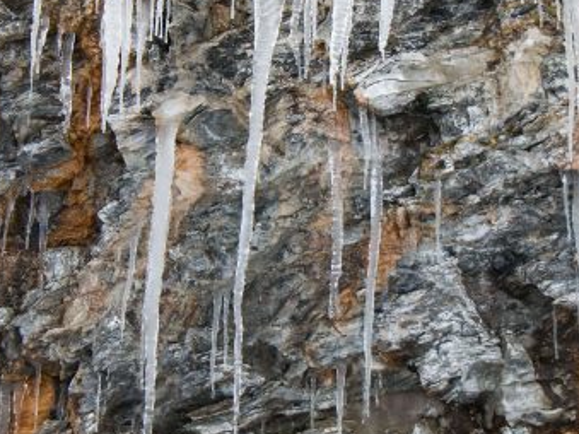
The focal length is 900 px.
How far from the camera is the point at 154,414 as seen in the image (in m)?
6.62

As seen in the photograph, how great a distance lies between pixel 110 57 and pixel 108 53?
27 mm

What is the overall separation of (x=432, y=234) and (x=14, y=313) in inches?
127

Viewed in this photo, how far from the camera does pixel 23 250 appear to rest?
7.20m

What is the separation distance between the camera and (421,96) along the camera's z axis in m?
6.47

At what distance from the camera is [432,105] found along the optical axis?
21.2ft

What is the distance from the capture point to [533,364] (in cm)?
656

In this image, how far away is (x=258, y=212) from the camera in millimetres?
6734

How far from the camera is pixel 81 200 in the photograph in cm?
716

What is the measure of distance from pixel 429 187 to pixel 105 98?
2.50 meters

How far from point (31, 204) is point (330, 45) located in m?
2.81

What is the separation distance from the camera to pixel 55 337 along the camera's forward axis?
6.72 meters

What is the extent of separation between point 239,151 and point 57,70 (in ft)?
5.71

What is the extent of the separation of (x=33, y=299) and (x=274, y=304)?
5.99 feet

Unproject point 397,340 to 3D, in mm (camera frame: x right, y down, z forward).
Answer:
(793, 910, 6560)

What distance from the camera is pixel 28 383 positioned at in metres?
6.81

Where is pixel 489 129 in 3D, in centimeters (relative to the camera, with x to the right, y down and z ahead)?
(144, -63, 640)

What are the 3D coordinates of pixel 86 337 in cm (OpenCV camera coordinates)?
(-149, 89, 670)
